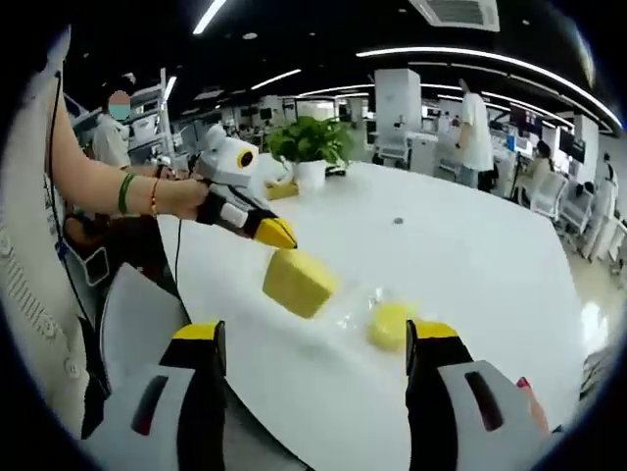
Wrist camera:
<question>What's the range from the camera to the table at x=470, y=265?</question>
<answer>0.399 m.</answer>
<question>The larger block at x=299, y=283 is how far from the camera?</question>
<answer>0.243 m.</answer>
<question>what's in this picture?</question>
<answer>A fisheye view of an open office where someone holds a yellow-tipped gripper over a white table with yellow objects on it.</answer>
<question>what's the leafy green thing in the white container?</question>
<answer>A potted plant</answer>
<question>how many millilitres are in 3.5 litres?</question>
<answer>3.5 litres is 3500 millilitres.</answer>
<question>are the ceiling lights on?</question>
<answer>Yes, they're on</answer>
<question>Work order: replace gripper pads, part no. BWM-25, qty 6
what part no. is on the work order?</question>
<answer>BWM-25</answer>
